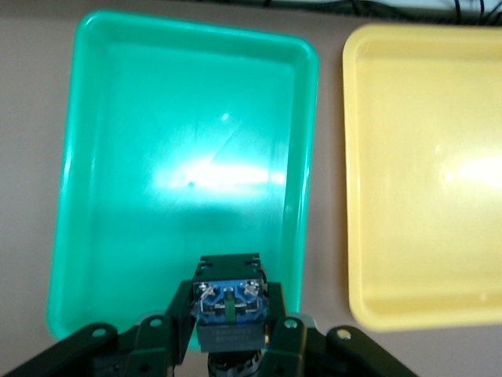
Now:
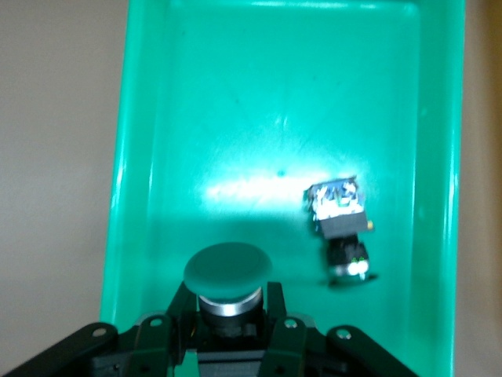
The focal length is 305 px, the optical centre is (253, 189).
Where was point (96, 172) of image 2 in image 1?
[45, 180]
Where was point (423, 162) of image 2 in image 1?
[291, 178]
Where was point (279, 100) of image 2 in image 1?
[191, 129]
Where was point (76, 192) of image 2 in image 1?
[28, 196]
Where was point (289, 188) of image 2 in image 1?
[197, 194]
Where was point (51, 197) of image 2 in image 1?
[5, 199]
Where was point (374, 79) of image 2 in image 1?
[260, 117]
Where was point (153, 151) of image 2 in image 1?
[92, 165]
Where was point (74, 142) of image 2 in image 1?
[25, 156]
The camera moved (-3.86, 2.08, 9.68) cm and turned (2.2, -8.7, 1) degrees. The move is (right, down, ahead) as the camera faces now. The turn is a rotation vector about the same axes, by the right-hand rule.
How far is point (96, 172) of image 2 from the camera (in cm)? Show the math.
Same point in image 1: (45, 180)
Lens distortion: small
Corrected for the turn = (45, 180) rotated by (-2.2, 8.7, -1) degrees = (107, 195)
Disparity in y = 195 − 172 = 23 px
Pixels from centre = 195 − 189 = 6 px
Depth = (focal length × move down − pixels from centre × move ahead) / disparity = (305 × 2.08 − 6 × 9.68) / 23 = (634.4 − 58.08) / 23 = 576.32 / 23 = 25.1 cm
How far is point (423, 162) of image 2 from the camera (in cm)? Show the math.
Same point in image 1: (291, 178)
Lens distortion: small
Corrected for the turn = (291, 178) rotated by (-2.2, 8.7, -1) degrees = (339, 188)
Disparity in x = 339 − 423 = -84 px
Pixels from centre = 339 − 253 = 86 px
Depth = (focal length × move right − pixels from centre × move ahead) / disparity = (305 × (-3.86) − 86 × 9.68) / (-84) = (-1177.3 − 832.48) / (-84) = -2009.78 / (-84) = 23.9 cm
